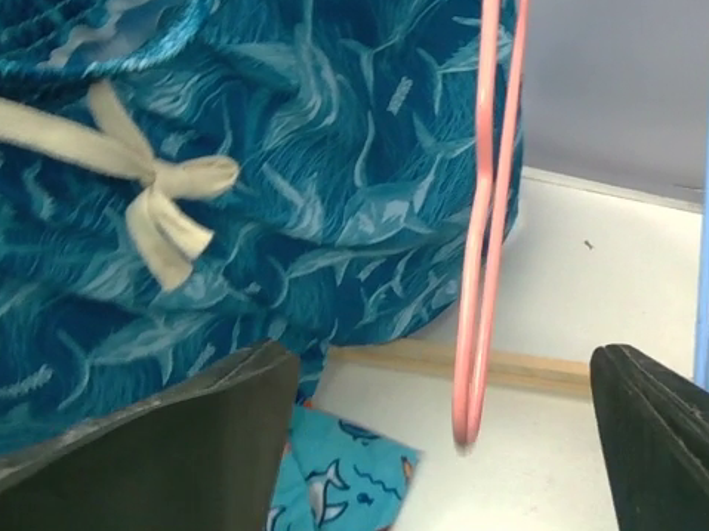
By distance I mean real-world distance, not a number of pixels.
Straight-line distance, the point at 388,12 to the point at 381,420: 0.342 m.
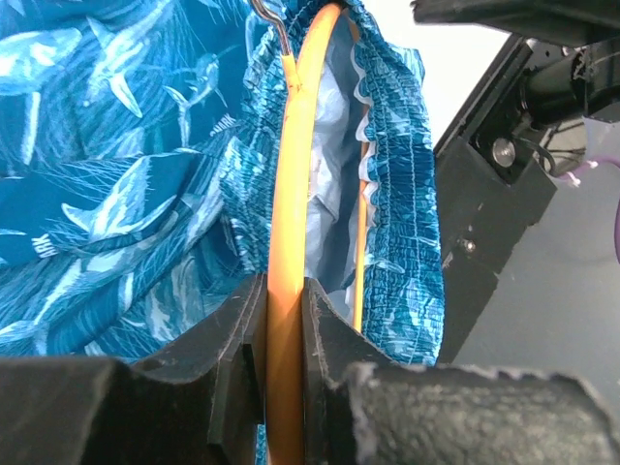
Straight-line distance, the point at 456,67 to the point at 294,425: 0.414 m.
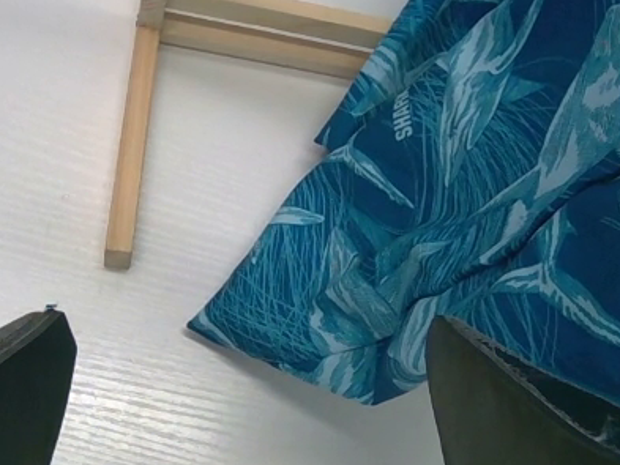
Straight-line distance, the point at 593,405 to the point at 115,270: 0.261 m.
